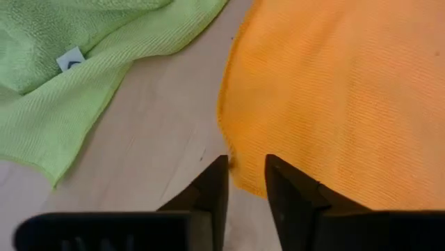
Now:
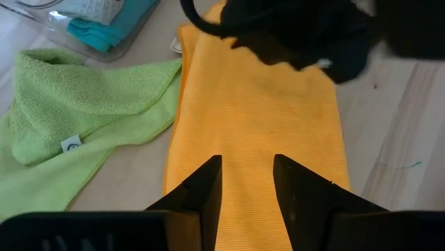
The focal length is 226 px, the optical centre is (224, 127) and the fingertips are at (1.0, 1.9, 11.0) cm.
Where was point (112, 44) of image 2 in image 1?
out of view
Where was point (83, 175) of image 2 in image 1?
[95, 103]
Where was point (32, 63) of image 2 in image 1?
out of view
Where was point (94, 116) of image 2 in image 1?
[95, 15]
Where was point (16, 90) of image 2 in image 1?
out of view
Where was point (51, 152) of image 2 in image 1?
[47, 73]
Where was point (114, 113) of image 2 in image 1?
[123, 9]
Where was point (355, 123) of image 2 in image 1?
out of view
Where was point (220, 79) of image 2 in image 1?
out of view
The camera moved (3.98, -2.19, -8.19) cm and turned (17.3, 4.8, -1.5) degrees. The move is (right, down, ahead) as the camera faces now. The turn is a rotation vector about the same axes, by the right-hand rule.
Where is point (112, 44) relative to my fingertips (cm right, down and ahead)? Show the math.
In image 1: out of view, so can't triangulate
Depth ≈ 28.5 cm
Right of the camera ≈ -14.3 cm
Down from the camera ≈ -10.5 cm
Offset = (right, down, depth) - fingertips = (-14.3, -10.5, 28.5) - (1.0, 1.9, 11.0) = (-15.3, -12.4, 17.5) cm
Between the fingers? no
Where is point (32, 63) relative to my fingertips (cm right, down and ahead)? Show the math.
In image 1: out of view, so can't triangulate
Depth ≈ 22.1 cm
Right of the camera ≈ -19.1 cm
Down from the camera ≈ -6.3 cm
Offset = (right, down, depth) - fingertips = (-19.1, -6.3, 22.1) - (1.0, 1.9, 11.0) = (-20.1, -8.2, 11.1) cm
Between the fingers? no
